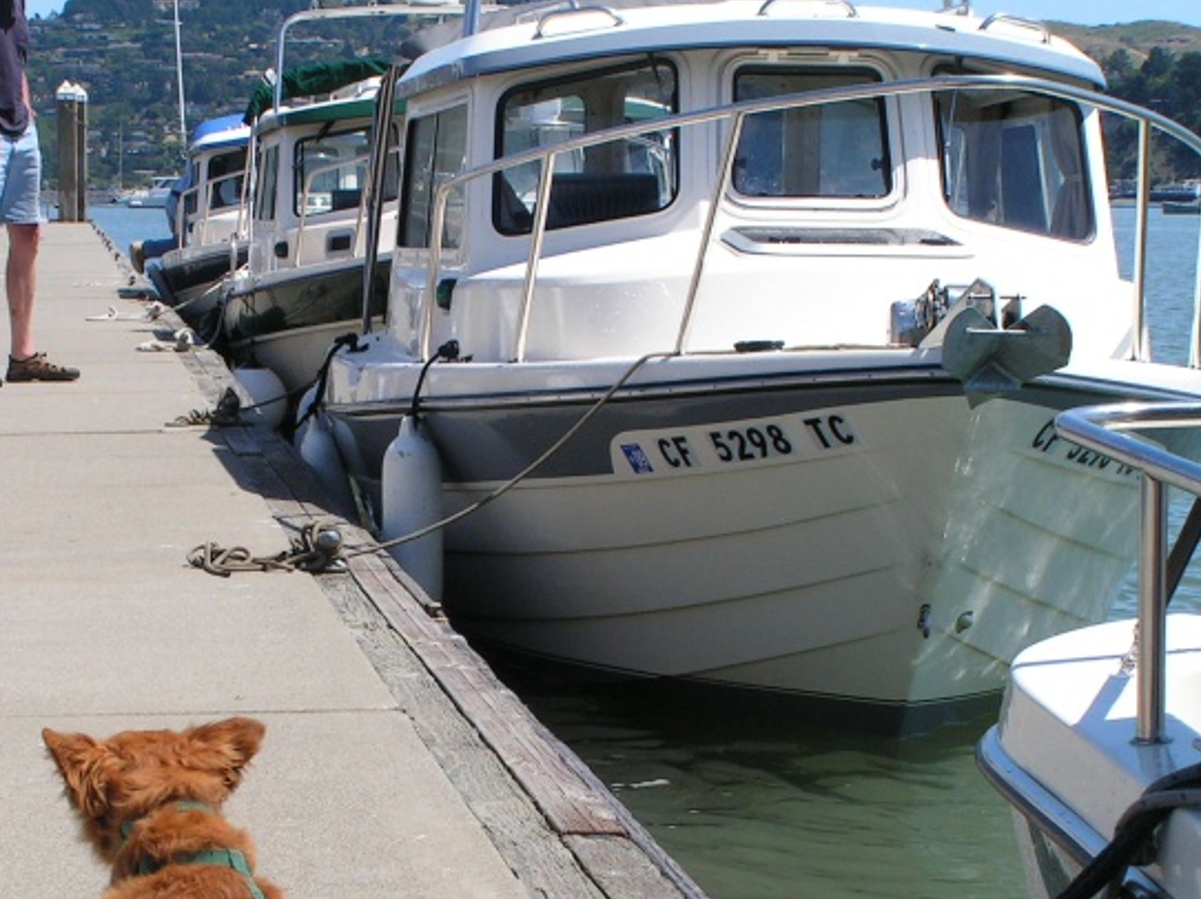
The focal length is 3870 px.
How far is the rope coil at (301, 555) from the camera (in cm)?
858.4
